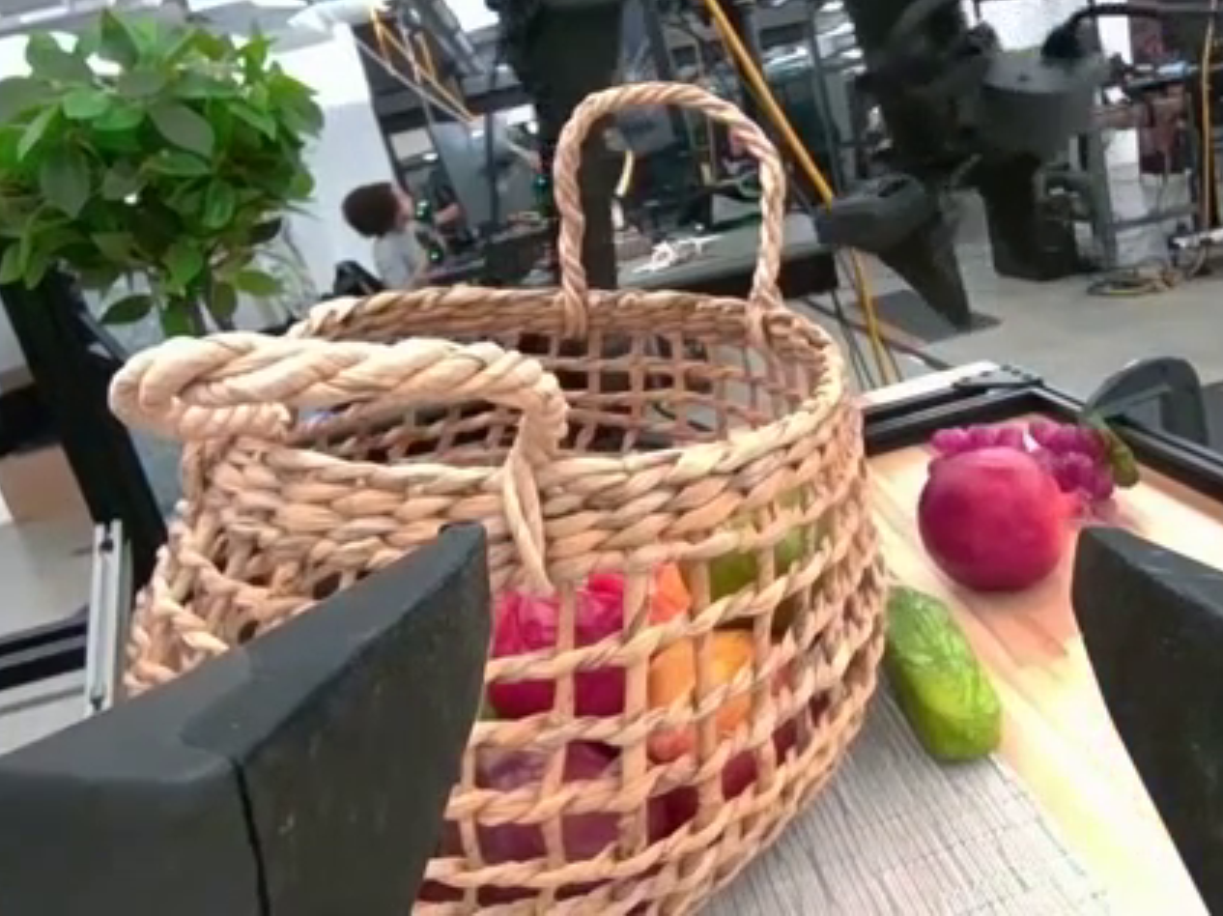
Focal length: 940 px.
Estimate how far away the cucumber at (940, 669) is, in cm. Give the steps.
Physical span: about 3.7 cm
Endpoints: (896, 692), (971, 655)
Span in the image = sqrt((971 - 896)^2 + (692 - 655)^2) = 84 px
Depth = focal length * physical span / span in the image = 940 * 3.7 / 84 = 41.4 cm
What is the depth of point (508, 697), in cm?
26.1
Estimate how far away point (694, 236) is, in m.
1.418
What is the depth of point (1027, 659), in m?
0.455
